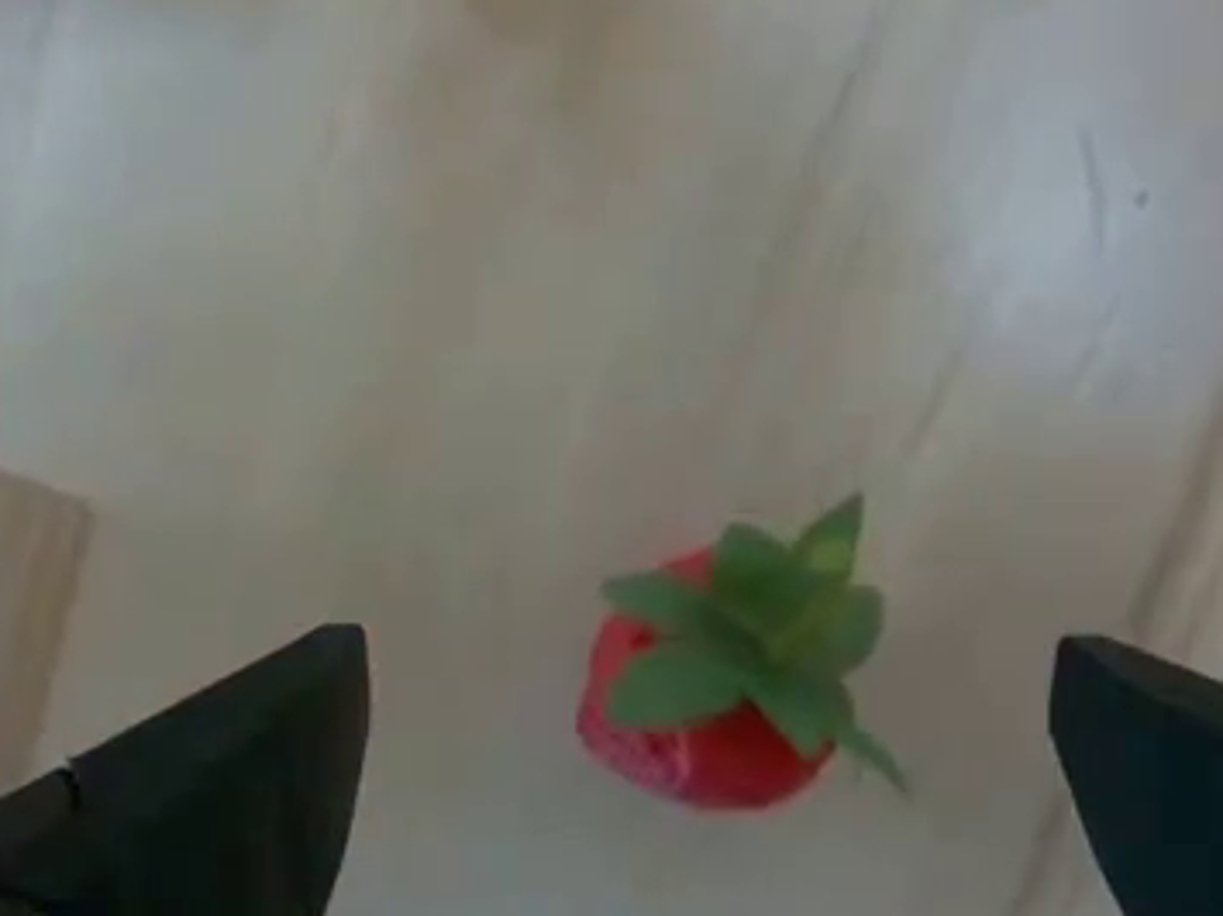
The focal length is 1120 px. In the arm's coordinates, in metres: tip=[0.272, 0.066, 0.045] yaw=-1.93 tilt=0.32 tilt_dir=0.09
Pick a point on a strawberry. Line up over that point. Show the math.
Strawberry: at (728, 680)
Spot straight below the gripper: (722, 645)
Error right in the image ≈ 0.000 m
Error up in the image ≈ -0.003 m
Image right, in the arm's axes = (cos(yaw), sin(yaw)) = (cos(-1.93), sin(-1.93)) = (-0.352, -0.936)
Image up, in the arm's axes = (-sin(yaw), cos(yaw)) = (0.936, -0.352)
Move = error right × image right + error up × image up = 0.000 × (-0.352, -0.936) + (-0.003) × (0.936, -0.352) = (-0.003, 0.001) m
New position = tip + move = (0.272, 0.066) + (-0.003, 0.001) = (0.269, 0.067) m
Length of the move = √((-0.003)² + 0.001²) = 0.003 m
Lined up before moving (within 0.02 m)? 0.003 < 0.02, so yes
